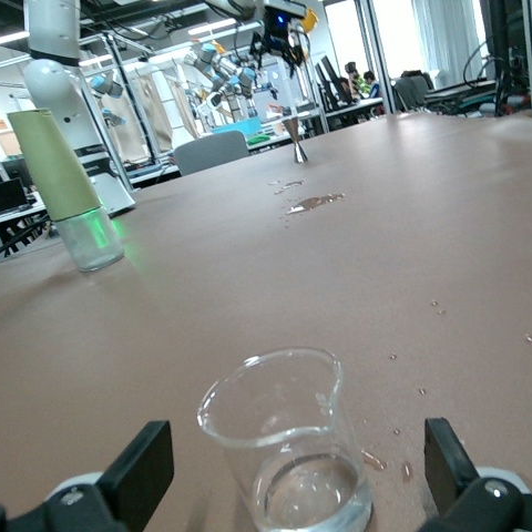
**Question:** i need the depth for the cup @ (275, 416)
**Answer:** ~22.2 centimetres

**Question:** How much lateral travel brings the tool tip in line with the cup @ (275, 416)?
**Answer:** Left 1.6 centimetres

